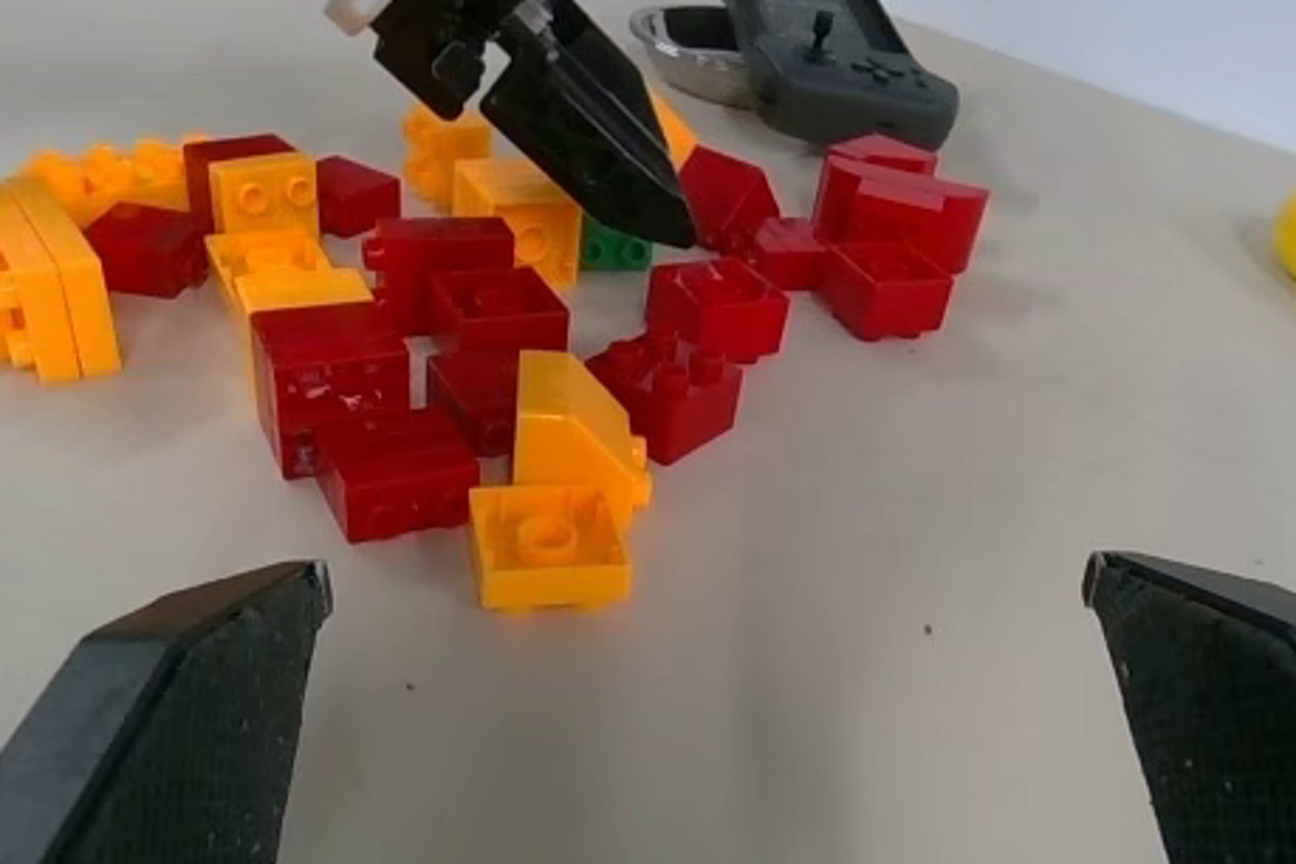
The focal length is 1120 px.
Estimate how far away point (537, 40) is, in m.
0.294
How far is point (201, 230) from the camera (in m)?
0.338
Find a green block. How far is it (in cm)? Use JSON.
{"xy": [611, 249], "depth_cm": 37.1}
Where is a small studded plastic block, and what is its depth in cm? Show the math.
Pixel: (882, 292)
Edge pixels: (820, 292), (950, 292)
Size in the image = 950 - 820 = 130 px
Real size ≈ 4.3 cm
Distance = focal length × real size / size in the image = 1120 × 4.3 / 130 = 37.0 cm
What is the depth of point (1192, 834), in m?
0.086
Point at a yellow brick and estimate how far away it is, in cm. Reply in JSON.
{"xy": [574, 441], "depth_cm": 24.3}
